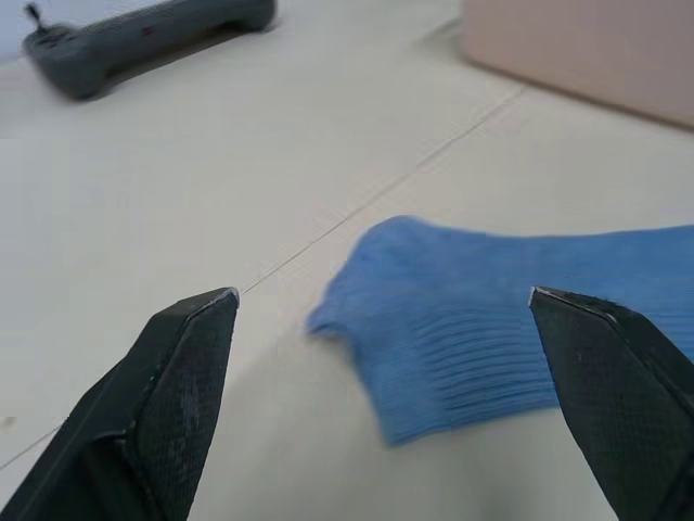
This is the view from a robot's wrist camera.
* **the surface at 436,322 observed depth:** 0.165 meters
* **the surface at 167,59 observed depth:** 0.381 meters
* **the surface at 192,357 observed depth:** 0.072 meters
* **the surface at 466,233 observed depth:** 0.202 meters
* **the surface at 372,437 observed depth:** 0.137 meters
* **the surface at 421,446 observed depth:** 0.133 meters
